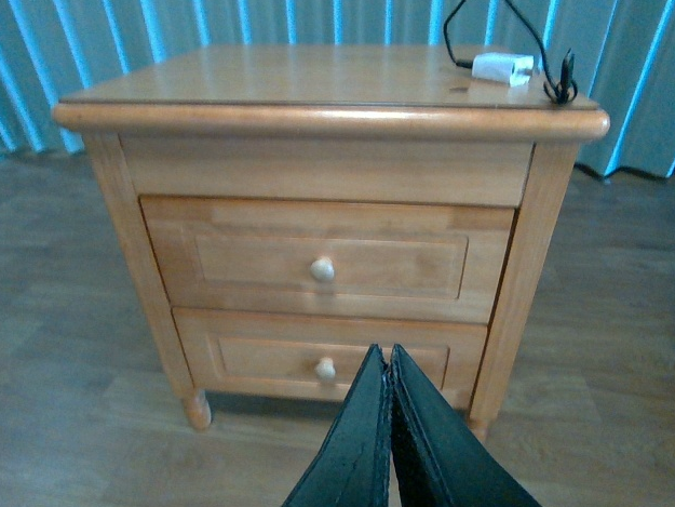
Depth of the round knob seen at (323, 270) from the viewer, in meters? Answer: 0.443 m
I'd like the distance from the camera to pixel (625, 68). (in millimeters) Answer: 1256 mm
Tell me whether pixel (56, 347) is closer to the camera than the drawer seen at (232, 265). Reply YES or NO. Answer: NO
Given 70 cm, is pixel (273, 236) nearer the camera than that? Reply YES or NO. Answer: YES
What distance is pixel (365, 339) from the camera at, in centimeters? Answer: 50.4 cm
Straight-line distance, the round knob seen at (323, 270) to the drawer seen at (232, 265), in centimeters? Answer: 10.1 cm
